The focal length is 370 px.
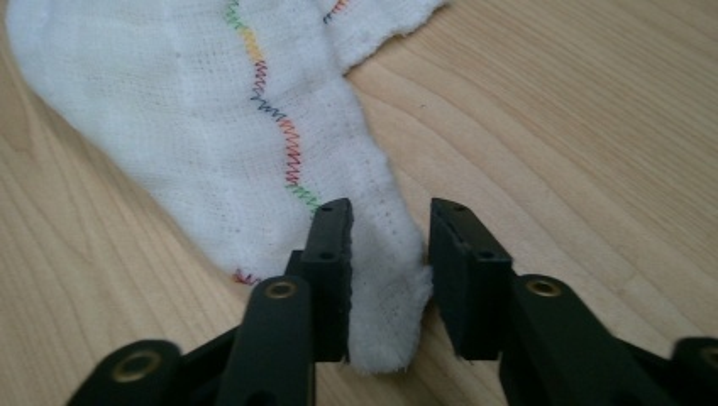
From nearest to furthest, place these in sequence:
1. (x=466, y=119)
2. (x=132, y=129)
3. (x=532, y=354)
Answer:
(x=532, y=354), (x=132, y=129), (x=466, y=119)

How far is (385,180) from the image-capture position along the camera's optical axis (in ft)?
0.332

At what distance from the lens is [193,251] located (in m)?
0.116

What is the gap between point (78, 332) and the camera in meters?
0.107

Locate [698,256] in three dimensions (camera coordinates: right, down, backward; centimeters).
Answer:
(10.3, 1.6, -11.1)

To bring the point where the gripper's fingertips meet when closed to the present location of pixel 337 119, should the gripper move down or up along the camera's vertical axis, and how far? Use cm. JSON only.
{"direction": "up", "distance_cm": 3.1}

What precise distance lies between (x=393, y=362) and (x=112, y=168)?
4.53 inches

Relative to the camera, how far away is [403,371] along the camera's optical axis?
0.302ft

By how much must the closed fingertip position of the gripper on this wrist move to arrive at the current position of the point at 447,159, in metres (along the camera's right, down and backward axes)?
(0.022, -0.021, -0.014)

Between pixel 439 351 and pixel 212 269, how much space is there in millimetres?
70

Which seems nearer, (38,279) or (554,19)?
(38,279)

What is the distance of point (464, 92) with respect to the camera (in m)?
0.138

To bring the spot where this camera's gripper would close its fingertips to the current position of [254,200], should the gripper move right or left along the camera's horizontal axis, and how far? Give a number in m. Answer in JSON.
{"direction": "left", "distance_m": 0.036}

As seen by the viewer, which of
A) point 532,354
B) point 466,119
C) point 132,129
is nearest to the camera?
point 532,354

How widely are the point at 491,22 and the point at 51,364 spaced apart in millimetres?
192

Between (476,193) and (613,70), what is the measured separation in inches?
3.07

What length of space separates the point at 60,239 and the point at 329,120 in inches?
3.78

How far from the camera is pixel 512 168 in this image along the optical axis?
12.5cm

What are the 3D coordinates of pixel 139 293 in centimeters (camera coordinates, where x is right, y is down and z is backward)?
(-6.6, 2.8, -11.1)

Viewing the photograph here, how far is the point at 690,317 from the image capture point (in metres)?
0.105

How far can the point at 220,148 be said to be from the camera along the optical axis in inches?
3.84

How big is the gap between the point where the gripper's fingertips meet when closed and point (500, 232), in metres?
0.036

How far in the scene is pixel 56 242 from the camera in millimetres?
118

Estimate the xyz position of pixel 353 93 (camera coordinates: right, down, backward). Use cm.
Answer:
(-0.2, -3.5, -11.7)

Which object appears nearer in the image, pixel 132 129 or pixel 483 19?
pixel 132 129

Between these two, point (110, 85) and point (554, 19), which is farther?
point (554, 19)

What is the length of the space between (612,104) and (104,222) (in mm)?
182
